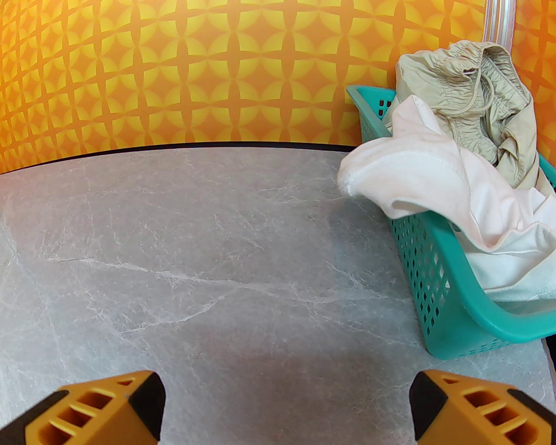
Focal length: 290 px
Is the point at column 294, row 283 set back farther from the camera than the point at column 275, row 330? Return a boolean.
true
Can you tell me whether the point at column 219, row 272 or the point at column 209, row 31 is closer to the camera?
The point at column 219, row 272 is nearer.
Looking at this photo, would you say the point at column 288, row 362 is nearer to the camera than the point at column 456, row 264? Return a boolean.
false
